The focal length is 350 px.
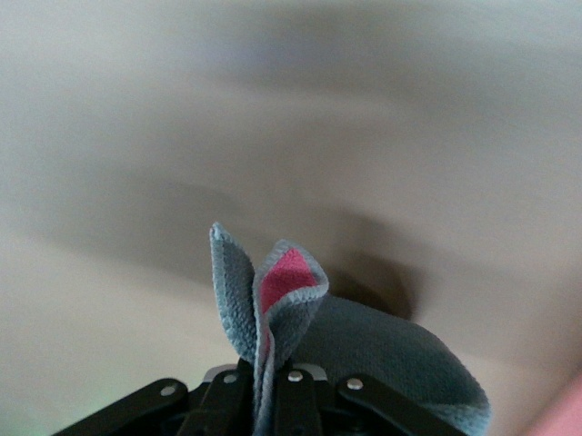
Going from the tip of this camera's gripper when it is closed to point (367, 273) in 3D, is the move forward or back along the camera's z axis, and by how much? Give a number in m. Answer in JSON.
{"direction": "forward", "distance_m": 0.046}

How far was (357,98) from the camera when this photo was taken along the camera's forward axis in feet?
0.524

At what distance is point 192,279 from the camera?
24.7 cm

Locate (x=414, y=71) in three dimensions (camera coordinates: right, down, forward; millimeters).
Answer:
(51, -63, 148)

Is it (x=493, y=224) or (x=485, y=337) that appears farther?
(x=485, y=337)

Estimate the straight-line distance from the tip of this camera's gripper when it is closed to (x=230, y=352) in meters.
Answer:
0.134

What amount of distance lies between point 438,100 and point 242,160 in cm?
10.0

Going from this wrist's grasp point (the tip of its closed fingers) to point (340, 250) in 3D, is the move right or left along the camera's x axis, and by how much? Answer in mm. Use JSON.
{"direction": "right", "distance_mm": 38}

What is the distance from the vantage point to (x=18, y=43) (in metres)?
0.185

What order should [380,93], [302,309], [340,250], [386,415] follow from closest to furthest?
[386,415], [302,309], [380,93], [340,250]

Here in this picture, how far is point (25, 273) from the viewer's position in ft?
0.962

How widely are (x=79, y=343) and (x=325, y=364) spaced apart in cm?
28.8

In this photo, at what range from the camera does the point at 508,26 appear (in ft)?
0.437

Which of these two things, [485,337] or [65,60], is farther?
[485,337]

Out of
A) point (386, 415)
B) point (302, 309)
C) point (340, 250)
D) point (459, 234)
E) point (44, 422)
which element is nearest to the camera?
point (386, 415)

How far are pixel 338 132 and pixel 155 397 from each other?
132 millimetres

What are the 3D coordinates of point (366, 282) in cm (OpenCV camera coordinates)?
(4.4, 3.8, 21.3)

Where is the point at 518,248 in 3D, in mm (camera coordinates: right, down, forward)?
(115, 15, 178)

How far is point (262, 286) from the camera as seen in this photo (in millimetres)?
139

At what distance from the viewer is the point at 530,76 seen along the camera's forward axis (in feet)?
0.458

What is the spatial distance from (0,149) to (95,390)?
10.70 inches

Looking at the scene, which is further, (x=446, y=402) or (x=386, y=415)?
(x=446, y=402)

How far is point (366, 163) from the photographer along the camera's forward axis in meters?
0.174

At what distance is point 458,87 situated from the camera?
148mm

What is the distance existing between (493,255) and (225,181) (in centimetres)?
15.0

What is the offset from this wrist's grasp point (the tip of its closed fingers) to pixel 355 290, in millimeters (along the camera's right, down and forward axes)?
(49, -16, 54)

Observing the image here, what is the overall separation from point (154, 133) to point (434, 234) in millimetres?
162
